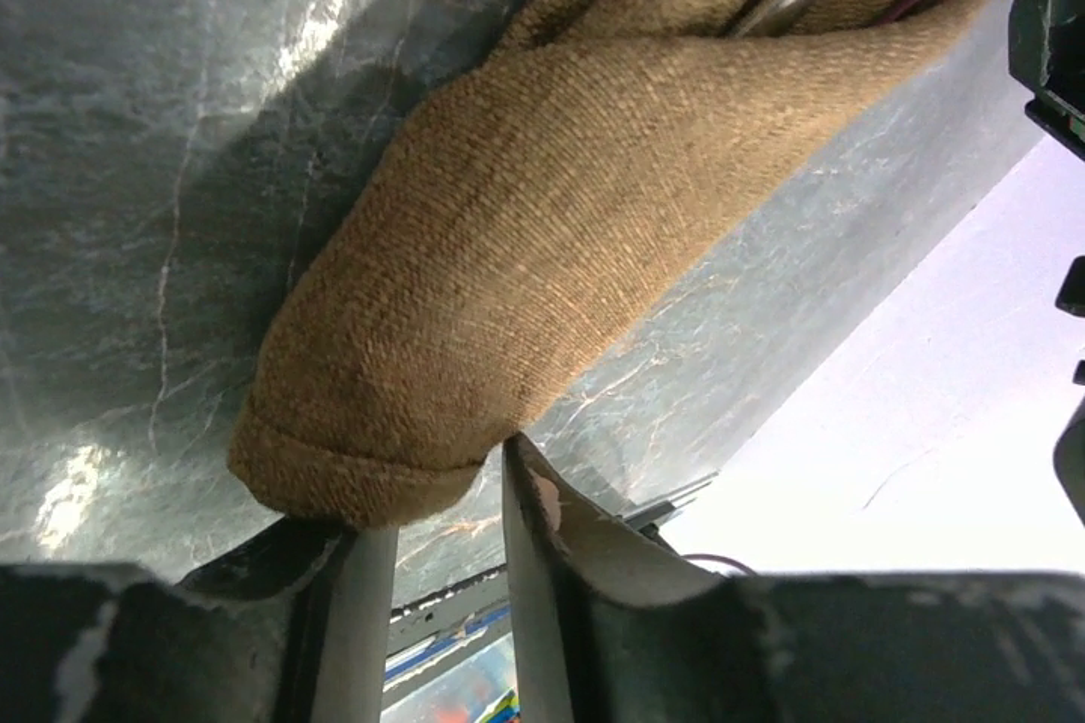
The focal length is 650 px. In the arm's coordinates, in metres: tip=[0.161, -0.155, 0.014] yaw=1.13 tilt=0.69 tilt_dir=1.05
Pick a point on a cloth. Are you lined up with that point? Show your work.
Cloth: at (576, 166)
Spot straight below the gripper: (420, 415)
Offset right in the image: about 0.019 m
Offset up in the image: about 0.072 m
Image right, in the arm's axes = (cos(yaw), sin(yaw)) = (cos(1.13), sin(1.13)) = (0.427, 0.904)
Image up, in the arm's axes = (-sin(yaw), cos(yaw)) = (-0.904, 0.427)
Move = offset right * image right + offset up * image up = 0.019 * (0.427, 0.904) + 0.072 * (-0.904, 0.427) = (-0.057, 0.048) m
Goal = tip + move = (0.161, -0.155) + (-0.057, 0.048) = (0.104, -0.107) m
Length of the move = sqrt((-0.057)^2 + 0.048^2) = 0.075 m
Lined up (within 0.02 m)? 0.075 >= 0.02, so no
